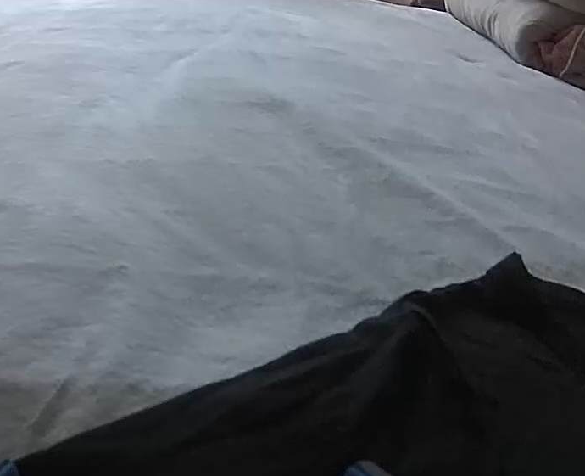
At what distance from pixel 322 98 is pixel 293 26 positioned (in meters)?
0.322

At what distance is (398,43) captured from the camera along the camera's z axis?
2.511 ft

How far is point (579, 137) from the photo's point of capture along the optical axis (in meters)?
0.528

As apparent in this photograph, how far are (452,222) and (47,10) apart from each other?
66.2 cm

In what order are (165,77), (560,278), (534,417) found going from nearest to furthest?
(534,417), (560,278), (165,77)

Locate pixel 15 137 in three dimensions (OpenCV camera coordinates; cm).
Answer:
(-15.1, -5.9, 32.8)

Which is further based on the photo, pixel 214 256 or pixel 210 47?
pixel 210 47

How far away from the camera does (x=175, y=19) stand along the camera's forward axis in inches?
28.31

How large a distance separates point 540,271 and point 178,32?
49.4 cm

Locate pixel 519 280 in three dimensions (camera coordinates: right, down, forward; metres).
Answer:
(0.090, 0.014, 0.240)

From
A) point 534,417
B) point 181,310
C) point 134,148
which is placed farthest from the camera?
point 134,148

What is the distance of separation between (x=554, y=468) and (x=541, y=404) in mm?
28

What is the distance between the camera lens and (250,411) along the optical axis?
6.37 inches

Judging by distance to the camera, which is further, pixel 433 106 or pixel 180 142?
pixel 433 106

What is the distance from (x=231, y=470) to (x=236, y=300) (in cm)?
8.4

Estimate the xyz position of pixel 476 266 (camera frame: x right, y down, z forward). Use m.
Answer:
(0.081, 0.011, 0.272)

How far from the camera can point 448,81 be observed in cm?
62.0

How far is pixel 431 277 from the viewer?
0.257m

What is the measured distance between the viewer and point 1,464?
114mm

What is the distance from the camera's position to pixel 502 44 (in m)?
0.914

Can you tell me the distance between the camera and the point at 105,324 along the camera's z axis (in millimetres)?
194

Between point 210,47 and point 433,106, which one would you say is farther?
point 210,47

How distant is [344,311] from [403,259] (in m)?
0.055
